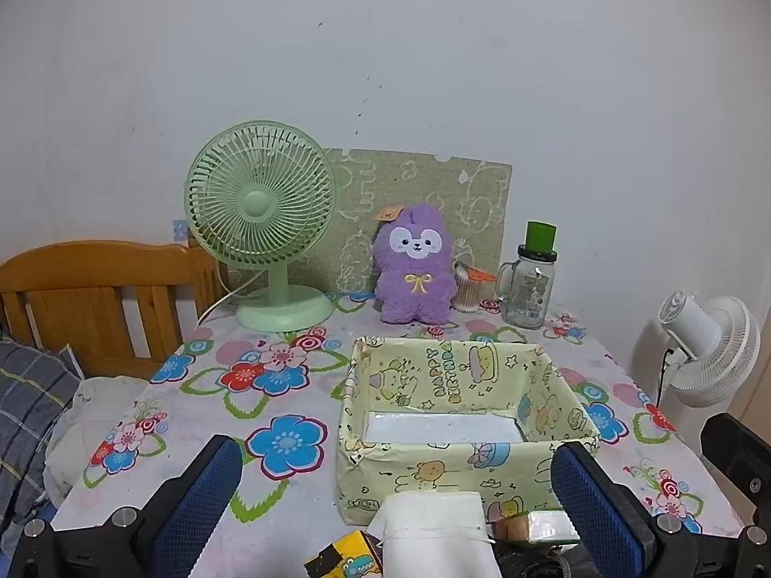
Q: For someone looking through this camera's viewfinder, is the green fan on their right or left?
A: Left.
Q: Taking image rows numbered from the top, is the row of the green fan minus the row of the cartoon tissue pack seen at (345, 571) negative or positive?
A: Negative.
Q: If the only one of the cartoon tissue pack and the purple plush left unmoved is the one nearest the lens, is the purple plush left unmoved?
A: No.
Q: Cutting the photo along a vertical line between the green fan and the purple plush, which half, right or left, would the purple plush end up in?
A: Right.
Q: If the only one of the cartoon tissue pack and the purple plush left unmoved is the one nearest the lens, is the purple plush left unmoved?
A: No.
